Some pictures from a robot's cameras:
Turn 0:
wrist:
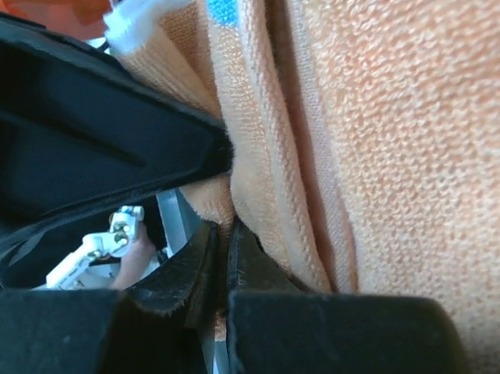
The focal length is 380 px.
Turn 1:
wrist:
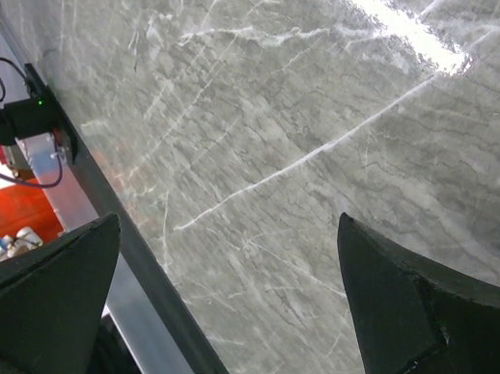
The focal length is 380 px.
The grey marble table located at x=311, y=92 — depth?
~18.6 cm
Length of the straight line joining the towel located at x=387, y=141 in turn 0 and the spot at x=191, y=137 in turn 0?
~6.7 cm
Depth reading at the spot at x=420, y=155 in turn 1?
~15.5 cm
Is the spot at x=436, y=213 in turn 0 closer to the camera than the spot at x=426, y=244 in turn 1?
yep
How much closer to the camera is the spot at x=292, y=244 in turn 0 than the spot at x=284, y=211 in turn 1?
13.6 cm
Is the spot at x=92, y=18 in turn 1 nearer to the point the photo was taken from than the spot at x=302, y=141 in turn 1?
nope
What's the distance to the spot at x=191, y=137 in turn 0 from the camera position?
~12.1 cm
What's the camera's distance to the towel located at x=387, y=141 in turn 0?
~7.3 cm
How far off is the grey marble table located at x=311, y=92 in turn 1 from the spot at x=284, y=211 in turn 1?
~8.2 cm
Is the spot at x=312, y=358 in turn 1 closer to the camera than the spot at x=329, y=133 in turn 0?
nope
